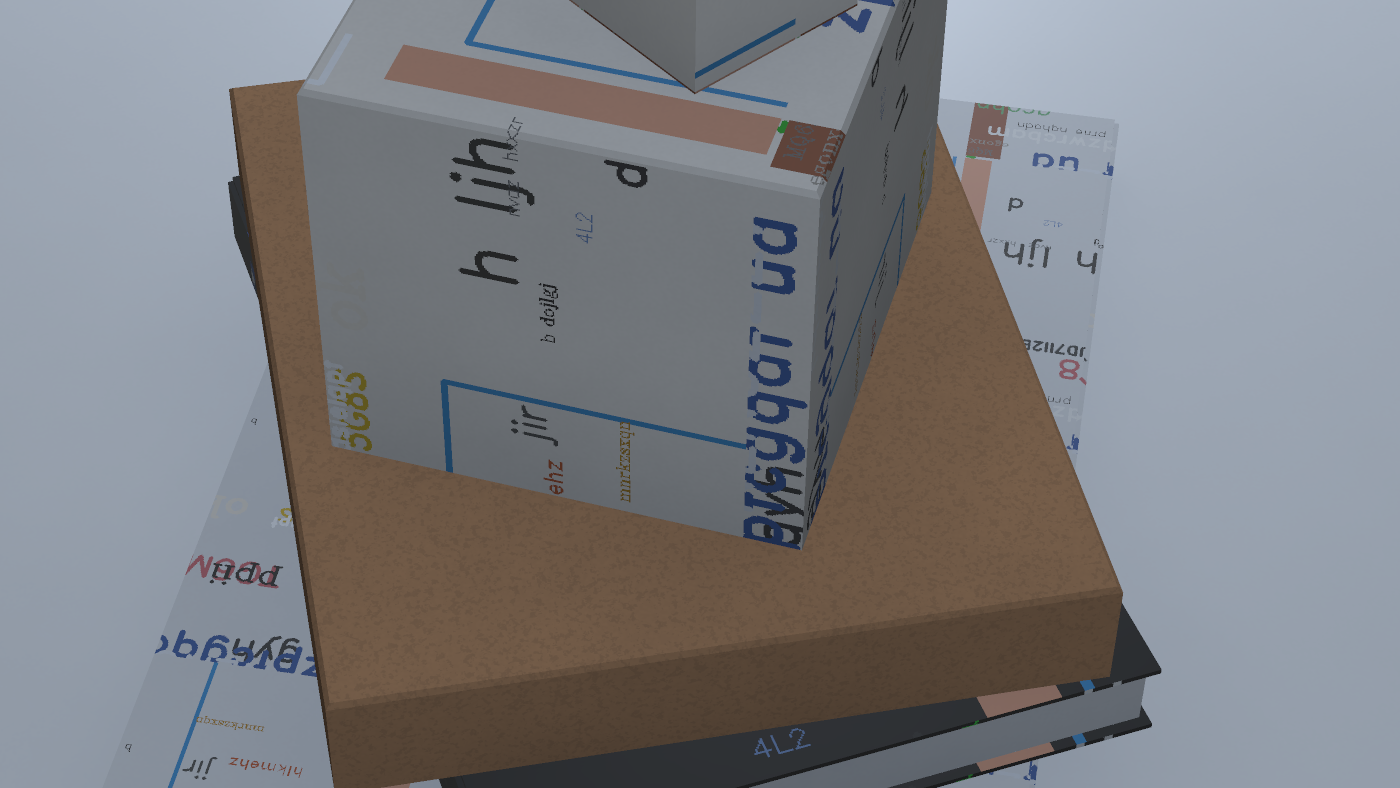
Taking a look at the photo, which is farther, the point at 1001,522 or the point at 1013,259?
the point at 1013,259

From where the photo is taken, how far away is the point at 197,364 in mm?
623

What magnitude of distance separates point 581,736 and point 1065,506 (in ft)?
0.291

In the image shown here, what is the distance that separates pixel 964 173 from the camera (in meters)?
0.644

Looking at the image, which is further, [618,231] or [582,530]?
[582,530]

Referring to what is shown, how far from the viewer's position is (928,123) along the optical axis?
1.832ft

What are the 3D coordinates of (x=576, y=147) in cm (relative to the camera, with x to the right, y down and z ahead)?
(-1.8, -3.7, 47.1)

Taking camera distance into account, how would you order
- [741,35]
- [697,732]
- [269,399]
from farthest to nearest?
[269,399]
[697,732]
[741,35]

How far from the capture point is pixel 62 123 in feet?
2.211

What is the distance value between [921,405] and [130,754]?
5.76 inches

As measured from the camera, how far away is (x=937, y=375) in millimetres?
549

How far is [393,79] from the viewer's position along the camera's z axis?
1.579 feet

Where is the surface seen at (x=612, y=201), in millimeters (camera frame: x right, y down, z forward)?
(-13, -29, 476)

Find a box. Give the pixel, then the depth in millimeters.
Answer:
(612,250), 483 millimeters

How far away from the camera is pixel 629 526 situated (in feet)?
1.715

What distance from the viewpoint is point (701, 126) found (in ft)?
1.557

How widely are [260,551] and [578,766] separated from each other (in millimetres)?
85

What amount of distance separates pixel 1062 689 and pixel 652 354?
3.67 inches
